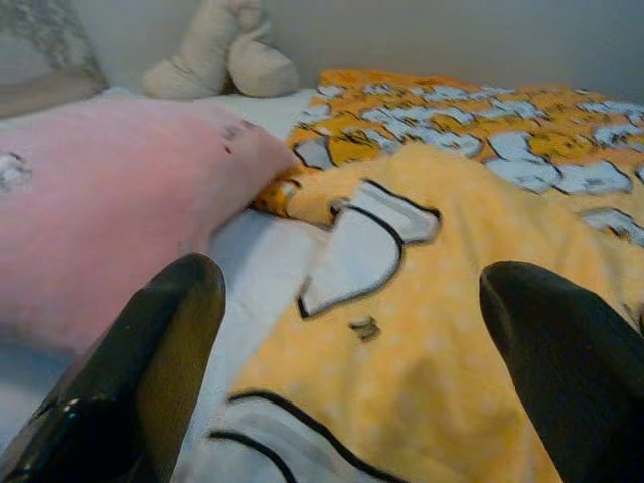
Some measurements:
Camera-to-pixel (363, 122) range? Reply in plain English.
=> Estimated at 824 millimeters.
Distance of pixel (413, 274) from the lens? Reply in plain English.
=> It's about 305 millimeters away.
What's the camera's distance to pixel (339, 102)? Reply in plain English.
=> Approximately 989 millimeters.
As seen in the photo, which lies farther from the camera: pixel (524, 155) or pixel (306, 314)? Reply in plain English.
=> Farther: pixel (524, 155)
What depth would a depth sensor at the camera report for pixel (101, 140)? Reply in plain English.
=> Around 348 millimeters.
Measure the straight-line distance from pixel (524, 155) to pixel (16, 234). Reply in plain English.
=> Roughly 627 millimeters in a straight line.
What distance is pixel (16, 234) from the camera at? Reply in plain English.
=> I'd say 264 millimeters.
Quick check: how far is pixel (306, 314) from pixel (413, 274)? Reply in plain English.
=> I'd say 85 millimeters.
